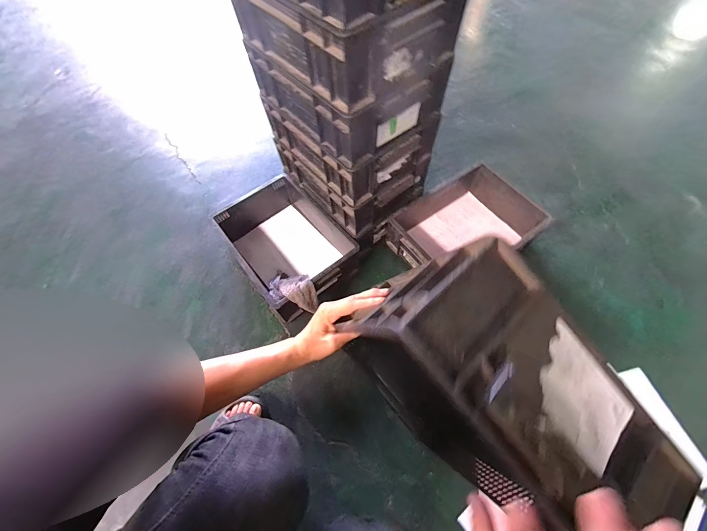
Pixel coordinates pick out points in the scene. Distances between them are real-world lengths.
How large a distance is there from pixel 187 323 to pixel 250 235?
296 mm

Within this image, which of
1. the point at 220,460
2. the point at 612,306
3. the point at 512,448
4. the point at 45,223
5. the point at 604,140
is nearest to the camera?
the point at 512,448

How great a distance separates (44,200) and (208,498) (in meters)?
1.262

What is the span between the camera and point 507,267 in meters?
0.224

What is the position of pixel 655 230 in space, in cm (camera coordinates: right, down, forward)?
(81.8, -9.5, 81.4)

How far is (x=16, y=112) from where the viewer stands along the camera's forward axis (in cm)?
136.7

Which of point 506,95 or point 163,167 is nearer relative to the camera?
point 163,167

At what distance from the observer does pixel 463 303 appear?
0.687 feet

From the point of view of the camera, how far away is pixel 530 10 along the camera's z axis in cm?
161.6

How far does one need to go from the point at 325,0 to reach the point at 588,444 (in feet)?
1.665

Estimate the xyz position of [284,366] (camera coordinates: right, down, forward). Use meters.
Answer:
(-0.092, 0.134, 0.400)

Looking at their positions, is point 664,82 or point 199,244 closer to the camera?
point 199,244

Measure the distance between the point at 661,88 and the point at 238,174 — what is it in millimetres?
1754

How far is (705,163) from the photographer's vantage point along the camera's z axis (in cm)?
104.5

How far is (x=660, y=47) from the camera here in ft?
4.700

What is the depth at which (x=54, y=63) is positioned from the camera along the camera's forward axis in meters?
1.611

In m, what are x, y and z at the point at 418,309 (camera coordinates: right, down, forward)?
(0.042, 0.029, 0.194)

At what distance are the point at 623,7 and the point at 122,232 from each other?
271.8 cm

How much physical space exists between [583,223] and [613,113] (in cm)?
69.8

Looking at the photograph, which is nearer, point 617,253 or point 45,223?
point 617,253

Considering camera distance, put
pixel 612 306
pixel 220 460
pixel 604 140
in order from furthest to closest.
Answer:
pixel 604 140
pixel 612 306
pixel 220 460

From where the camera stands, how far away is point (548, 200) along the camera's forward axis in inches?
36.46

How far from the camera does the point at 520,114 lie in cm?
117.0
